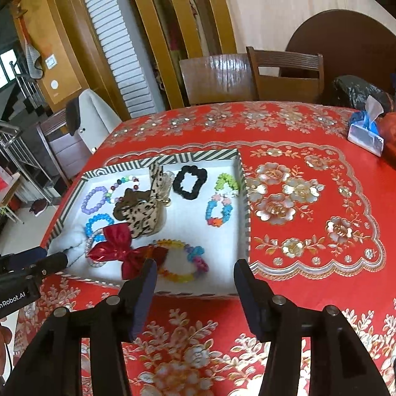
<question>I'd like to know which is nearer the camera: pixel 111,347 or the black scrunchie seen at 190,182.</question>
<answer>pixel 111,347</answer>
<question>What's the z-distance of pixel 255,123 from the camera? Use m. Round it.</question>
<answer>0.43</answer>
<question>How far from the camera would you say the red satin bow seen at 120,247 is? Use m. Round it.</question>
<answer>0.23</answer>
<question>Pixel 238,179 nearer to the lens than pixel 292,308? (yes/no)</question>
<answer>no</answer>
